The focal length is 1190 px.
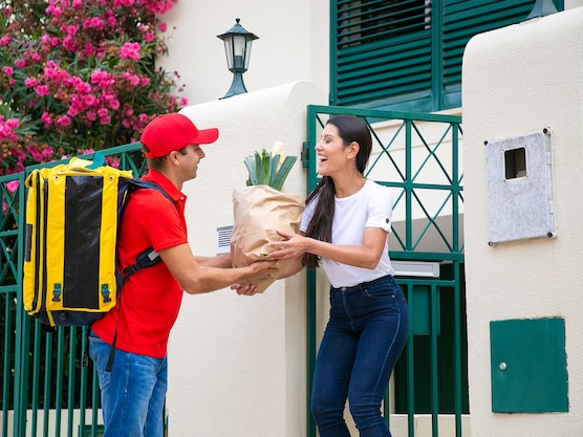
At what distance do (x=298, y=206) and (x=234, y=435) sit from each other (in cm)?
127

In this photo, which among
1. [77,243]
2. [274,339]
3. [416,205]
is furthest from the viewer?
[416,205]

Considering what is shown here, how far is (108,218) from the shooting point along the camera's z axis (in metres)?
4.73

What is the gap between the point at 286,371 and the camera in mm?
5707

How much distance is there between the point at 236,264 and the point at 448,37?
10.5ft

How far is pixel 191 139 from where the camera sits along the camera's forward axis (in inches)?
195

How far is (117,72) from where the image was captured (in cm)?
927

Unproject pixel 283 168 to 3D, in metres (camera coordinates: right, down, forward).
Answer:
(-0.04, -0.24, 5.61)

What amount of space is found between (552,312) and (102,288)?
177cm

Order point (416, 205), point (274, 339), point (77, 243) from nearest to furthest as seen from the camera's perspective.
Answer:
point (77, 243)
point (274, 339)
point (416, 205)

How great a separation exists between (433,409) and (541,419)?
1194 millimetres

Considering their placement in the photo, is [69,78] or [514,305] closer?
[514,305]

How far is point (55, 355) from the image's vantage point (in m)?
8.68

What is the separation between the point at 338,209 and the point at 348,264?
0.35m

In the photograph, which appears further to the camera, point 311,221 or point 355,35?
point 355,35

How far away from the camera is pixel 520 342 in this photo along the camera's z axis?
480 centimetres

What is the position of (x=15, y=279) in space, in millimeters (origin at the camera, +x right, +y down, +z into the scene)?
(-1826, 402, 7870)

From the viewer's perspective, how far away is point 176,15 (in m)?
9.62

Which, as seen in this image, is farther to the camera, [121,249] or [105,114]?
[105,114]

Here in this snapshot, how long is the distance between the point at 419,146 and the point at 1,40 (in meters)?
3.66

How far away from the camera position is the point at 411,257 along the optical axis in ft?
19.5

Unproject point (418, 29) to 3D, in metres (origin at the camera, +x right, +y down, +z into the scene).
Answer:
(0.87, -1.29, 8.14)

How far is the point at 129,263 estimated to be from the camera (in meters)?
4.76
